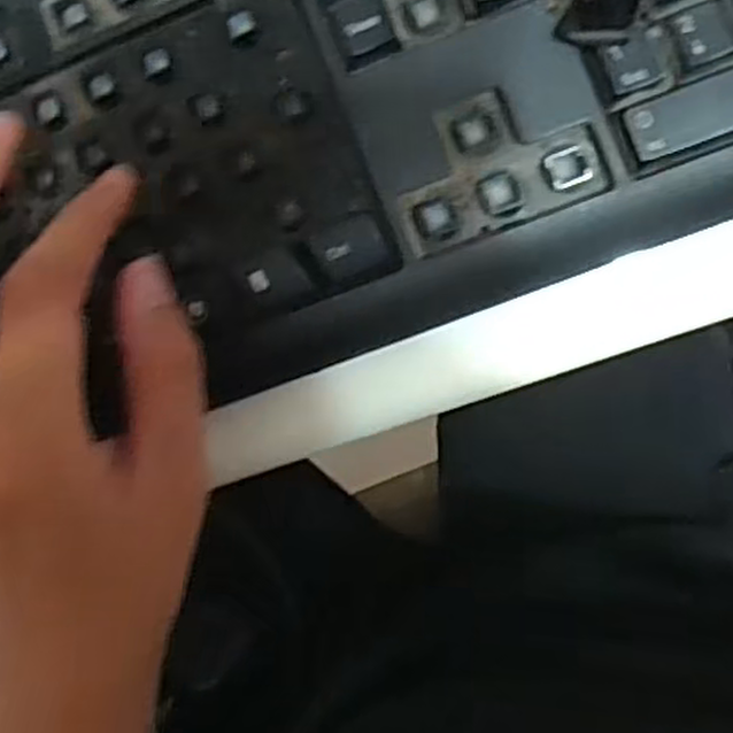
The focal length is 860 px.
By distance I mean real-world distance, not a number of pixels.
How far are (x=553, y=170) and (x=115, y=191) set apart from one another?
122 millimetres

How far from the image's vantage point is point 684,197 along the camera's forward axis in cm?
23.9

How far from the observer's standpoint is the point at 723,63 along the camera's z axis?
225 millimetres

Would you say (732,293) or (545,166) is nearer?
(545,166)

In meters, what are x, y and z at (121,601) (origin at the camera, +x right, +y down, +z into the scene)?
(-0.062, 0.057, 0.222)

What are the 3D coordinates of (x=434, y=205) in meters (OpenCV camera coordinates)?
(0.019, -0.048, 0.247)

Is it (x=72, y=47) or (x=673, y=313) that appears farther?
(x=673, y=313)

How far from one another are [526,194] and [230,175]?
8.8cm

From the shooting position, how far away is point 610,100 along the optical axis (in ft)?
0.75

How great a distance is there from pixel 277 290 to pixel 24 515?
9.0cm

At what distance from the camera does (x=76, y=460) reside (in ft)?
0.65

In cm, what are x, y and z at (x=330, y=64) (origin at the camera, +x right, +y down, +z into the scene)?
(-1.1, -8.8, 23.8)

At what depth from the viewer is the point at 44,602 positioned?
0.21 m

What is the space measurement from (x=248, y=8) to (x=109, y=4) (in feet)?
0.14

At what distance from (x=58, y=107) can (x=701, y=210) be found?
192 mm

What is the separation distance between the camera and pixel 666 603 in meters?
0.41

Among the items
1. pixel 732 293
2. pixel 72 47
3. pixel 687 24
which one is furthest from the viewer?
pixel 732 293

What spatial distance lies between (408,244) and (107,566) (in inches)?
4.64

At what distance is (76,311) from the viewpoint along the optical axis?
7.81 inches

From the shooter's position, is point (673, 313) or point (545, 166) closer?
point (545, 166)

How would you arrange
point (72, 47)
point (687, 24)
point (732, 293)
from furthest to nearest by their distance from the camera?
point (732, 293) > point (72, 47) > point (687, 24)

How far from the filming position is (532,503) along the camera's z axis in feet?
1.67

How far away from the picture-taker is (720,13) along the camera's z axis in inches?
8.72
